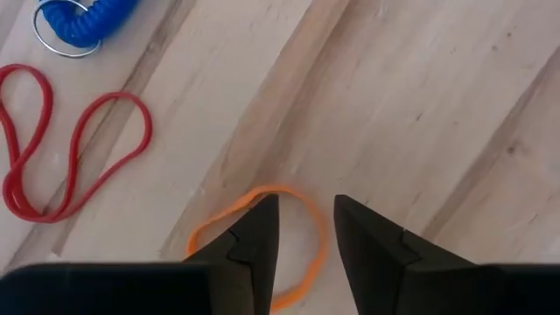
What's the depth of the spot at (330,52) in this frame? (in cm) 11.7 centimeters.
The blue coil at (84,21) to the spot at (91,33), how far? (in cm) 0.5 centimeters.
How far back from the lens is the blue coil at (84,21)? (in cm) 11.5 centimeters.
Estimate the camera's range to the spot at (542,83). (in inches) 4.4 inches.
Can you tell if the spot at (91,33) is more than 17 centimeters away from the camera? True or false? False.
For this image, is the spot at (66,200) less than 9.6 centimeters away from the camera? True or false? False.
